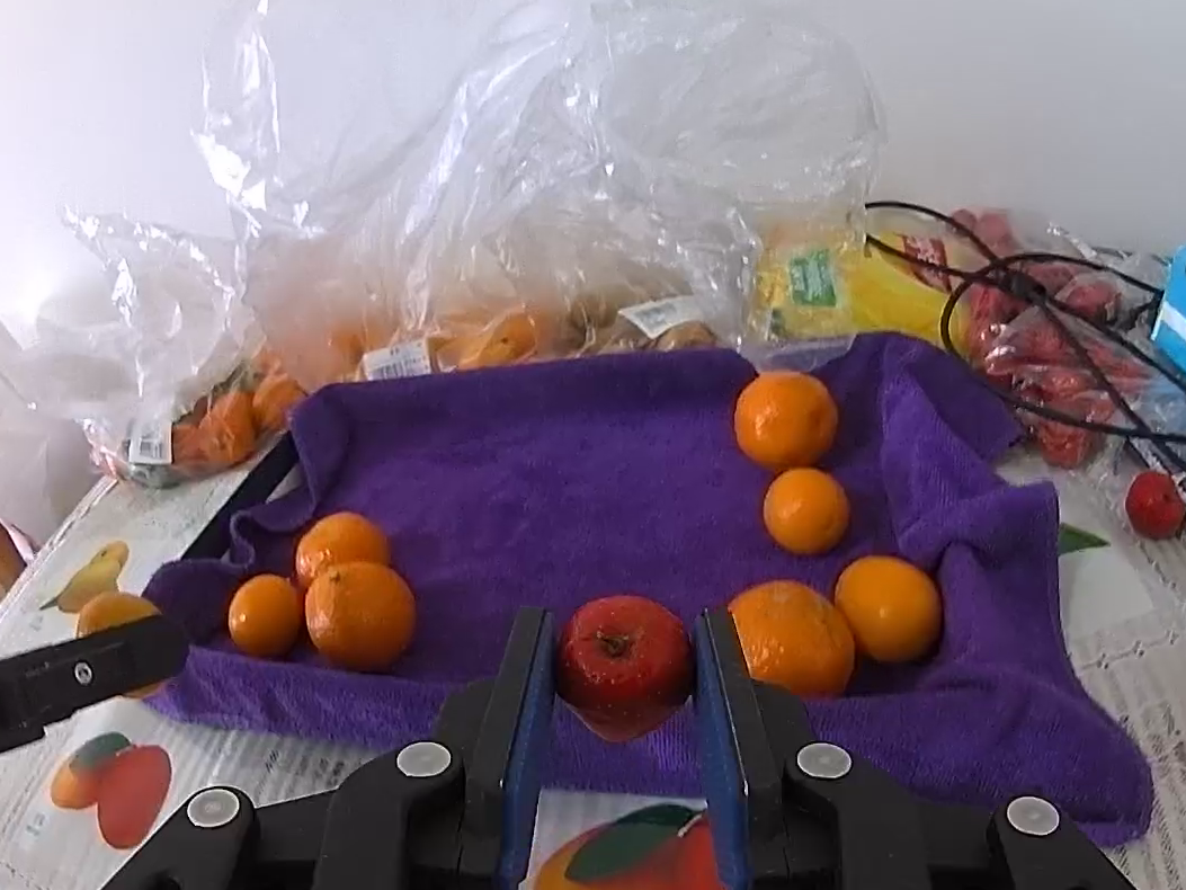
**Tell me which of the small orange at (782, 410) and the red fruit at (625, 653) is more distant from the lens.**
The farther one is the small orange.

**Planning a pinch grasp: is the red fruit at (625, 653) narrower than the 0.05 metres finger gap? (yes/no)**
Yes

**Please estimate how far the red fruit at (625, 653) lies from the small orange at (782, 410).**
approx 0.193 metres

